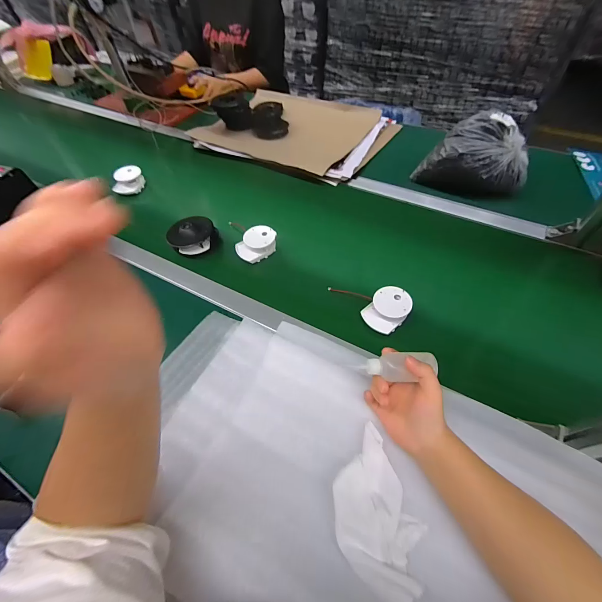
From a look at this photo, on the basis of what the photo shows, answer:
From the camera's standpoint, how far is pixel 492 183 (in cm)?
65.0

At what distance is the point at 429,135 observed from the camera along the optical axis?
0.90 metres

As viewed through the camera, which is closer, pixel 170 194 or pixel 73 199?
pixel 73 199

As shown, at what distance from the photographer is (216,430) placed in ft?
1.34

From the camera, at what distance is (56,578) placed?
8.42 inches

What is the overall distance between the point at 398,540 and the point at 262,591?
6.05 inches

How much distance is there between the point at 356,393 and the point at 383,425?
0.05m

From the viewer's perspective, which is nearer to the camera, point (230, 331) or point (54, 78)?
point (230, 331)

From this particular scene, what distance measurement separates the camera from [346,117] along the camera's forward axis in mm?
967

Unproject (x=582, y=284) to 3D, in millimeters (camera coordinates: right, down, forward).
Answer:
(566, -31, 567)

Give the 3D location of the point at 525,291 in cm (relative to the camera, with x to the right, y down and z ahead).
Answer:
(54.3, -2.0, 68.9)

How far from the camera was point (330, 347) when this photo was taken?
460 mm

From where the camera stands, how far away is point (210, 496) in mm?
368

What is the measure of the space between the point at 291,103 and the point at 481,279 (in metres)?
0.79

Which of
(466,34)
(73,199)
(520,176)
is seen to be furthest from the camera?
(466,34)

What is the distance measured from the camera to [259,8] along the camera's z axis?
1.06 meters

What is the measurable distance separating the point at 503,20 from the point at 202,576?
6.863 ft

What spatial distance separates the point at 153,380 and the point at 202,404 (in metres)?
0.23

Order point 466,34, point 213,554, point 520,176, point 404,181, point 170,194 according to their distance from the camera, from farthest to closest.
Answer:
point 466,34
point 170,194
point 404,181
point 520,176
point 213,554

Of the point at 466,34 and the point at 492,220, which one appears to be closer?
the point at 492,220

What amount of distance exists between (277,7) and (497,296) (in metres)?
1.21

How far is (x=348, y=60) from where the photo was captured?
1809 mm

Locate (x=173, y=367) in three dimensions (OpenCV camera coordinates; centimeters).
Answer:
(-19.9, 10.7, 47.5)
